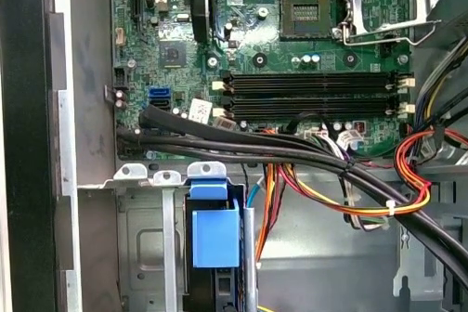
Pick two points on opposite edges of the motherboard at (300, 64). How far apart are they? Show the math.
Physical span ≈ 24.6 cm
Opposite edges: (113, 64), (409, 64)
Span in the image = 409 - 113 = 296 px
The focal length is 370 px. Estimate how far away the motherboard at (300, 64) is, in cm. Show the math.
Distance = focal length * physical span / span in the image = 370 * 24.6 / 296 = 30.8 cm
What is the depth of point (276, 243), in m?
0.33
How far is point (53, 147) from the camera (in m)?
0.15
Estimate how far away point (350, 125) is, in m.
0.30
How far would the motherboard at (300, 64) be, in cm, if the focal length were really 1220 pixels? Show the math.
Distance = focal length * physical span / span in the image = 1220 * 24.6 / 296 = 101.4 cm
